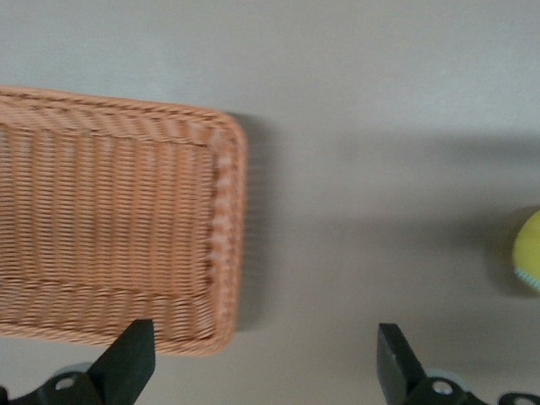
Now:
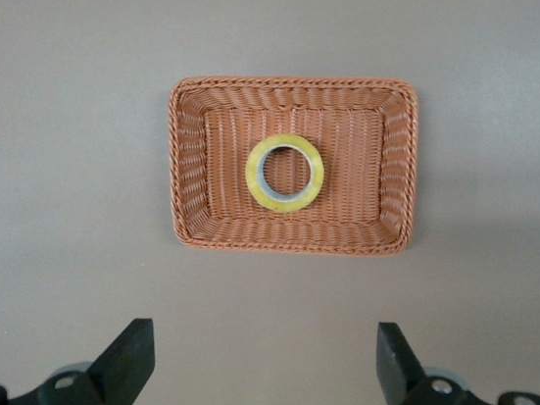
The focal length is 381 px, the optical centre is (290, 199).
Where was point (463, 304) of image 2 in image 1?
[315, 402]
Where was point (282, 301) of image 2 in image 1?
hidden
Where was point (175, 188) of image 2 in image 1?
out of view
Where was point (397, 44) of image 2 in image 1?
[239, 54]
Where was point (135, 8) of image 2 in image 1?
out of view
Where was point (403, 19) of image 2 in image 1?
[248, 17]
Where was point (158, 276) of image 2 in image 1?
out of view
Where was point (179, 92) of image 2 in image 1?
out of view
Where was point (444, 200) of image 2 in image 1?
[296, 273]
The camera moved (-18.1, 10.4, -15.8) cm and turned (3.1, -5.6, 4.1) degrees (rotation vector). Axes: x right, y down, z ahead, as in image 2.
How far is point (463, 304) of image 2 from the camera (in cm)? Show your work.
Same point in image 1: (315, 402)
Lens distortion: small
Without the rotation = (315, 402) rotated by (-3.1, 5.6, -4.1) degrees = (370, 428)
Disparity in y = 428 - 304 = 124 px
Pixels from centre = 428 - 199 = 229 px
Depth = (focal length × move down - pixels from centre × move ahead) / disparity = (381 × 10.4 - 229 × (-15.8)) / 124 = (3962.4 - (-3618.2)) / 124 = 7580.6 / 124 = 61.1 cm
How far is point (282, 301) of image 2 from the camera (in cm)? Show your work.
Same point in image 1: hidden, so can't triangulate
Depth ≈ 62.7 cm
